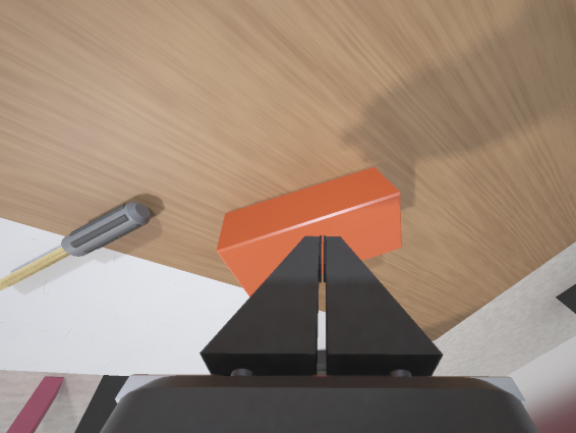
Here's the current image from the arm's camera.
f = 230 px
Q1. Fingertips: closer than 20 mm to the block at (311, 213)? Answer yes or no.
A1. No

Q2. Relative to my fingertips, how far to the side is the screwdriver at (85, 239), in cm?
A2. For the screwdriver at (85, 239): 15.0 cm left.

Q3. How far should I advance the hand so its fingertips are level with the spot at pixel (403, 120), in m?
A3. About 0.088 m, forward only.

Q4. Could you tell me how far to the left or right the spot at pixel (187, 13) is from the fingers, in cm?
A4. 6.6 cm left.

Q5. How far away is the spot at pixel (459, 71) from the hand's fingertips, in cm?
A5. roughly 15.1 cm

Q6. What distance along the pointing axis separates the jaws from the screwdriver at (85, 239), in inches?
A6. Approx. 1.0 in.

